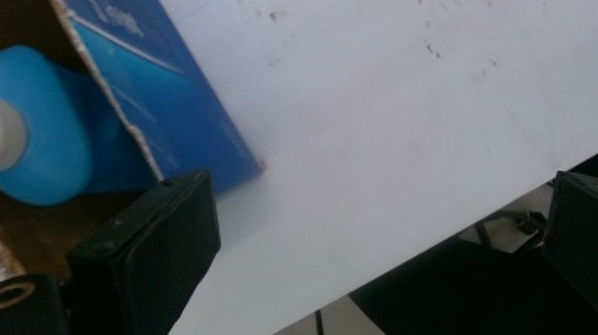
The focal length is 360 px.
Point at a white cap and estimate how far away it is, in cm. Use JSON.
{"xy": [7, 123], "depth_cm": 15.3}
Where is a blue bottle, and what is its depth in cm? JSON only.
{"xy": [62, 149], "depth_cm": 17.0}
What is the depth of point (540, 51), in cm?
32.8
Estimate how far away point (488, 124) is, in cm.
33.5
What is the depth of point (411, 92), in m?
0.332
